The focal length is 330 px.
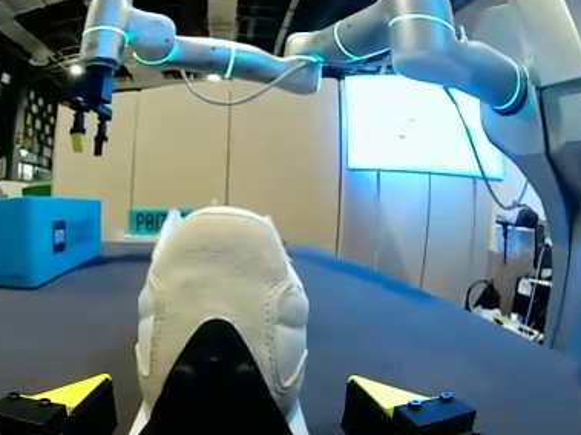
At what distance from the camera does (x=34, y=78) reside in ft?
14.68

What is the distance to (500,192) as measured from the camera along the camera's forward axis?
2.64 meters

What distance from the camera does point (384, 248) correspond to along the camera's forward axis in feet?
8.07

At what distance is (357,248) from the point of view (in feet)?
7.68

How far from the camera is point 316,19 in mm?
4331

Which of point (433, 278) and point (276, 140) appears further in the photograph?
point (433, 278)

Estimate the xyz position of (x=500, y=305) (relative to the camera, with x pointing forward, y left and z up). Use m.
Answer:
(2.277, -1.833, -0.658)

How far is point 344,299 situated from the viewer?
0.47 metres

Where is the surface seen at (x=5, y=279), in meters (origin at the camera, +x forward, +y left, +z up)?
(0.339, 0.421, -0.081)

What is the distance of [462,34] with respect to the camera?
45.2 centimetres

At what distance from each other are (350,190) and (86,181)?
82.60 inches

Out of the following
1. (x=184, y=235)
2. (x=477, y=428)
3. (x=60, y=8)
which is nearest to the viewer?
(x=184, y=235)

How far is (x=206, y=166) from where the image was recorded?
2.31 m

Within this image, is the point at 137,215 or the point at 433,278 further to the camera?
the point at 433,278

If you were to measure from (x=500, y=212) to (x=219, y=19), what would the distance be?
15.771ft

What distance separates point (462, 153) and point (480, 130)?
20.7 centimetres

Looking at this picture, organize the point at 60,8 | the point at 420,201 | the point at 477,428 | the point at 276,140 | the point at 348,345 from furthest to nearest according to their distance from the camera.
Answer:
the point at 60,8 > the point at 420,201 > the point at 276,140 > the point at 348,345 > the point at 477,428

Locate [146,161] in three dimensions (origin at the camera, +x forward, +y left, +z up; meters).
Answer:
(2.308, 1.091, 0.458)

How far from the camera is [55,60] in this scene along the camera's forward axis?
4.53m

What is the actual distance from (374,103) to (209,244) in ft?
7.02

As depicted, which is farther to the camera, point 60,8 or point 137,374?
point 60,8

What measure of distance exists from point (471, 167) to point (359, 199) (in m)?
0.85

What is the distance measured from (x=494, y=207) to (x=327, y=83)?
190.2 cm
